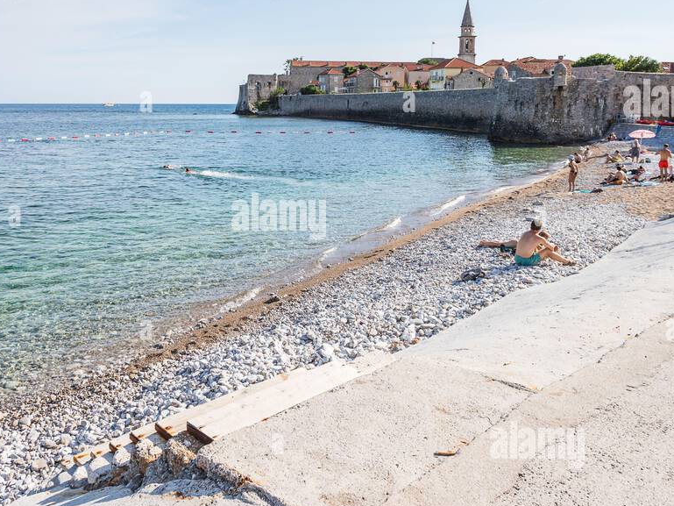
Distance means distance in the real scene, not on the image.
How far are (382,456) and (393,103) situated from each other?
247ft

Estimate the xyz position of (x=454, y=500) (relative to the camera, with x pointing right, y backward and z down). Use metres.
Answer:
(0.78, -4.27, 1.66)

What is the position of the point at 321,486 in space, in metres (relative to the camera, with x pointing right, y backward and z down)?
(-0.12, -4.46, 1.67)

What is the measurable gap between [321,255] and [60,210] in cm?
1197

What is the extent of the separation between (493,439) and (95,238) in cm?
1588

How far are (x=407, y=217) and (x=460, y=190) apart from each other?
661cm

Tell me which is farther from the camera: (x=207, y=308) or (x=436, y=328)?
(x=207, y=308)

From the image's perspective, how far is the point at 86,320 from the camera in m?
11.6

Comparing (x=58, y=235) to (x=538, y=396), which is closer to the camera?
(x=538, y=396)

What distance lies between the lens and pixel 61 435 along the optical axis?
744 cm

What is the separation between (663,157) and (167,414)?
2158 cm

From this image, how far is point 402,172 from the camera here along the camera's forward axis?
34.4 m

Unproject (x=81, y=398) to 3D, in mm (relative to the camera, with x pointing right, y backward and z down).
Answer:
(-3624, -8529, 2066)

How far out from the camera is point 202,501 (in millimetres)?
4489

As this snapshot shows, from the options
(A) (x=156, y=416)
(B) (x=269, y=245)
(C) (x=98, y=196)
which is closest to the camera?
(A) (x=156, y=416)

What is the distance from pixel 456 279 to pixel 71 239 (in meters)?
11.6

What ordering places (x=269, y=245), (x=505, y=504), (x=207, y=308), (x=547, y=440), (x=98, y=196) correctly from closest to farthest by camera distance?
(x=505, y=504)
(x=547, y=440)
(x=207, y=308)
(x=269, y=245)
(x=98, y=196)

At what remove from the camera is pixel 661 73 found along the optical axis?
149 ft

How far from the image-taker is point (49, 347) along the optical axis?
10.4 m

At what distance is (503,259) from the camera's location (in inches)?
560

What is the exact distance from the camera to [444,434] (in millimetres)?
5231

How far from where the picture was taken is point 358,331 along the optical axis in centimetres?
1017

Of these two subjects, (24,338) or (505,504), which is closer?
(505,504)
